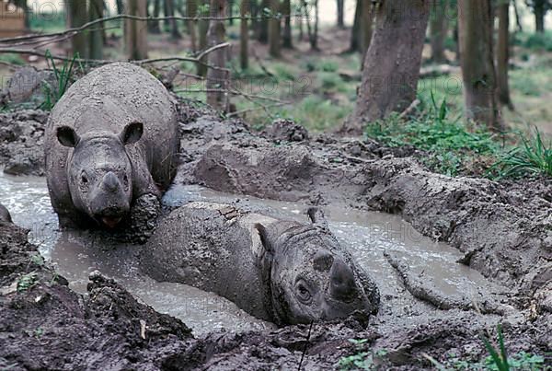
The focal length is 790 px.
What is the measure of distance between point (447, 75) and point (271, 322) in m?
22.5

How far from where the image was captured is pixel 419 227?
7.73 metres

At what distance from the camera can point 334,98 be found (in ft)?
80.2

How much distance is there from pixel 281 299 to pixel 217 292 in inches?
35.4

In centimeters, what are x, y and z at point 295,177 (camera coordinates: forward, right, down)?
(898, 22, -9)

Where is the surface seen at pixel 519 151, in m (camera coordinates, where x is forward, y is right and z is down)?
(9.20, 2.83, -0.40)

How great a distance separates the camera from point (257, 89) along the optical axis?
24312 mm

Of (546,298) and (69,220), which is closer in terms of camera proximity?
(546,298)

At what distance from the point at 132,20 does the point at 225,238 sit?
11.5 metres

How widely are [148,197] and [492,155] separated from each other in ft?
14.2

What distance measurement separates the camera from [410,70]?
1234cm

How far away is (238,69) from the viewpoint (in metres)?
28.2

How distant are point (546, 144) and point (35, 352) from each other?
9734 mm

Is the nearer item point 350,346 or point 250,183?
point 350,346

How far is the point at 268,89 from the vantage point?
79.2ft

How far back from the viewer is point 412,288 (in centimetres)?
598

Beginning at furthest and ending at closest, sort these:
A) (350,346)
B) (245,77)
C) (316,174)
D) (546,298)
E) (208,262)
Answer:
(245,77), (316,174), (208,262), (546,298), (350,346)

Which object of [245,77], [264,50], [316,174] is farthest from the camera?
[264,50]

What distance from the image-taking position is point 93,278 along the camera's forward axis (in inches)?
199

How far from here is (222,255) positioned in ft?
20.1

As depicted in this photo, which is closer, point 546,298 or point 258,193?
point 546,298

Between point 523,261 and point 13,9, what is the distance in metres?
27.9

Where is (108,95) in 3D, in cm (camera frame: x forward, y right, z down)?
(778, -165, -89)
